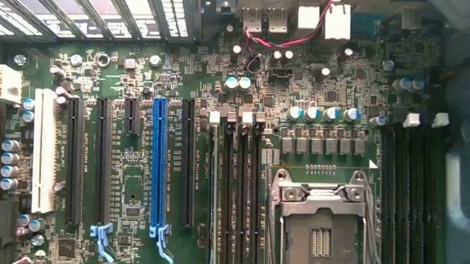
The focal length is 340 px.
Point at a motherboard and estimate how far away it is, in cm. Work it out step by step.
Position in the image: (175, 173)
Edges: (19, 203), (441, 176)
Span in the image = sqrt((441 - 19)**2 + (203 - 176)**2) = 423 px
Physical span ~ 30.6 cm
Distance = focal length * physical span / span in the image = 340 * 30.6 / 423 = 24.6 cm
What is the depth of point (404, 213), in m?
0.238
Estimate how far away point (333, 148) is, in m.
0.239
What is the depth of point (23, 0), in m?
0.187
